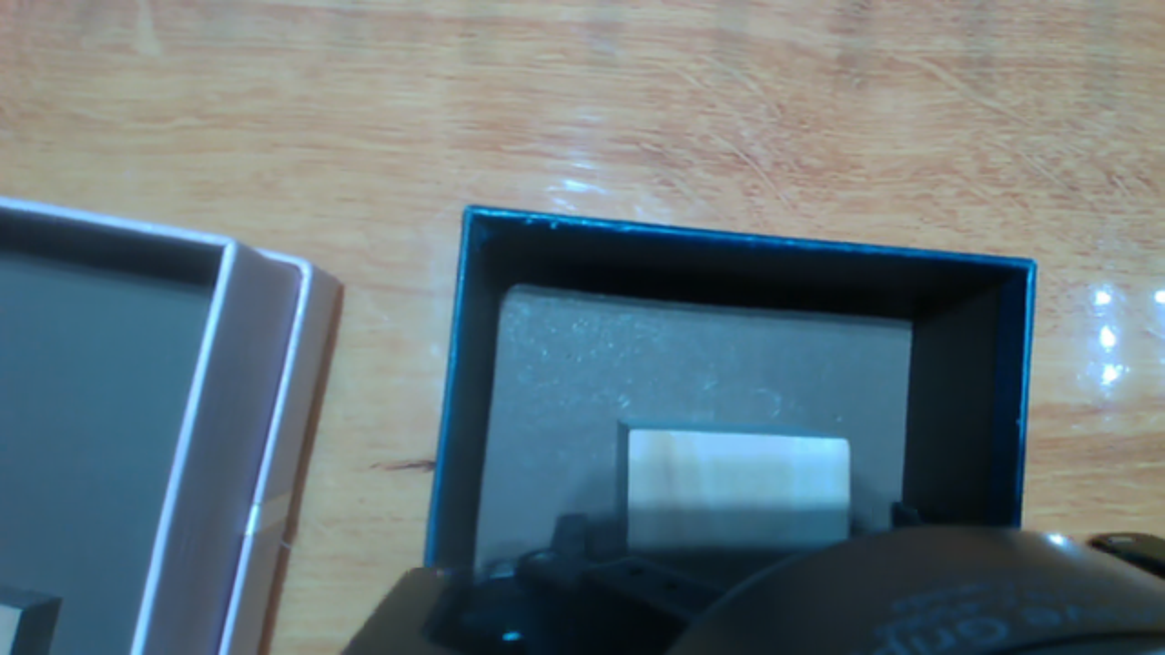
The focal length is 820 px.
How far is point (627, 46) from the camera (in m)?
0.29
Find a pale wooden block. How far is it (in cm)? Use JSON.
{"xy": [747, 492], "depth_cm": 21.0}
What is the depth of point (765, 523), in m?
0.21
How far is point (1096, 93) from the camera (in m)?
0.30
